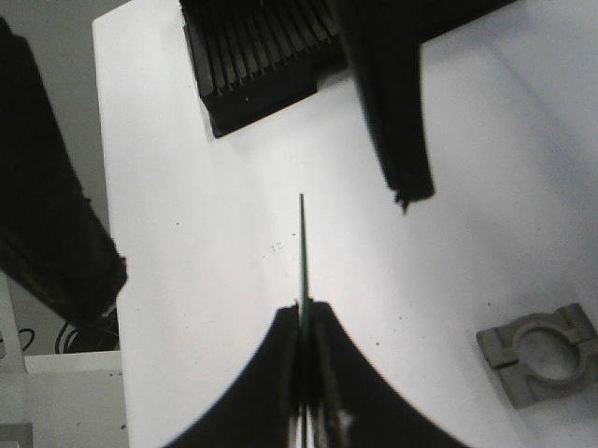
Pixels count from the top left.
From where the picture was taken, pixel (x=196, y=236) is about 34 centimetres away.
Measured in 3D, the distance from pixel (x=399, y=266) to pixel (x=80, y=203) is 21 centimetres.
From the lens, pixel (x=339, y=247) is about 30 centimetres away.
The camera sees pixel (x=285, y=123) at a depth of 37 centimetres.
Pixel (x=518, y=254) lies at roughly 26 centimetres from the camera.
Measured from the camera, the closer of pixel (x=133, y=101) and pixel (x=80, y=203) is pixel (x=80, y=203).
